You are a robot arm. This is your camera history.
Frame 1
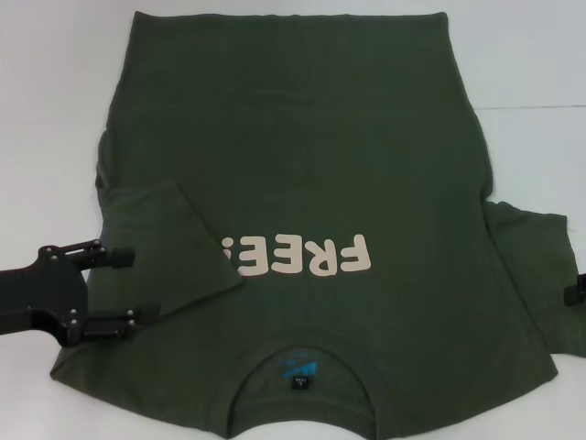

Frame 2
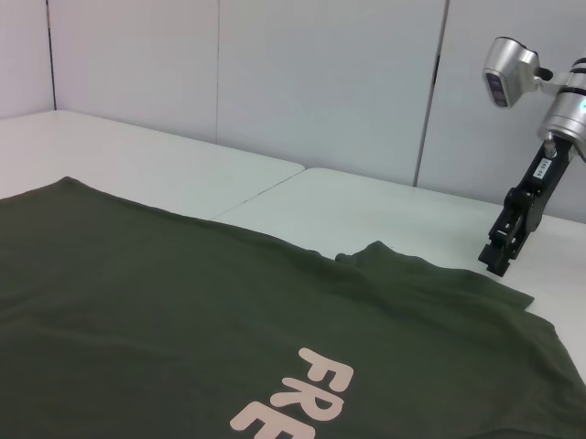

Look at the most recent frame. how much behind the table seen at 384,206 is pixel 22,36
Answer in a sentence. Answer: My estimate is 24 centimetres.
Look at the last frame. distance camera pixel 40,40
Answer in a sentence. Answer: It's roughly 106 centimetres from the lens.
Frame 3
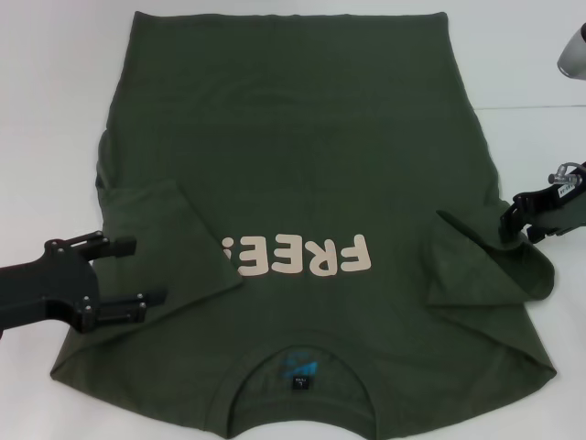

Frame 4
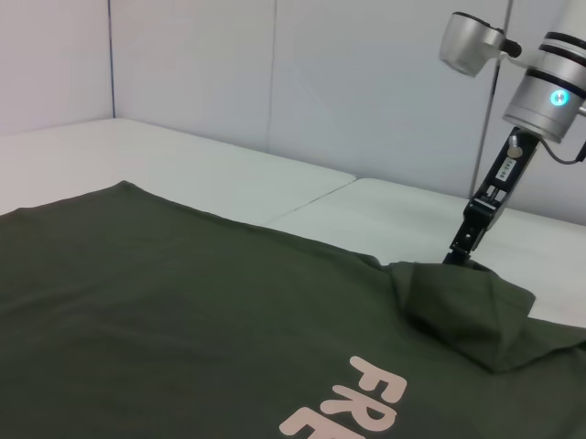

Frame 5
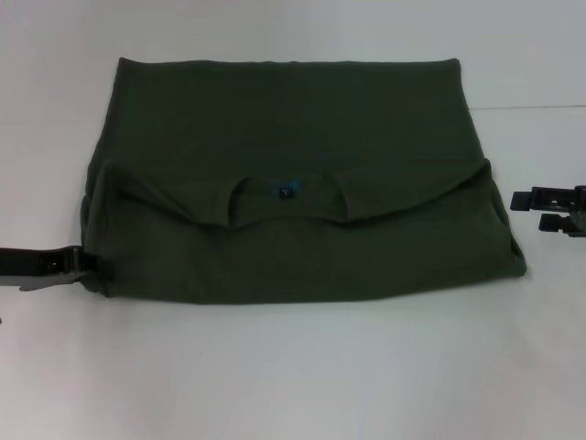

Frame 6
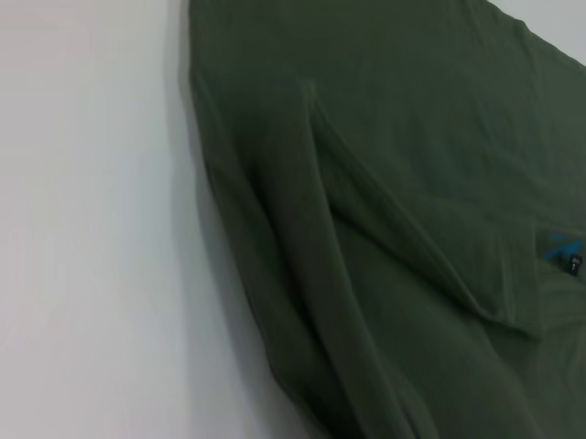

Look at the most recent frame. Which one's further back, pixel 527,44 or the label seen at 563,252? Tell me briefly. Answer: Farther: pixel 527,44
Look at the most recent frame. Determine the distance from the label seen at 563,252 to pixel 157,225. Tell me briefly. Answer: Close to 29 centimetres.
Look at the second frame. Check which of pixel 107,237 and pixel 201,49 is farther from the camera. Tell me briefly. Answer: Probably pixel 201,49.
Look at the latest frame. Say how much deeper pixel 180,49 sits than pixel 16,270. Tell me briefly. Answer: 9 centimetres, approximately.
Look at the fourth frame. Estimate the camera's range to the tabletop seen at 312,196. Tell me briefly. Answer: Approximately 82 centimetres.
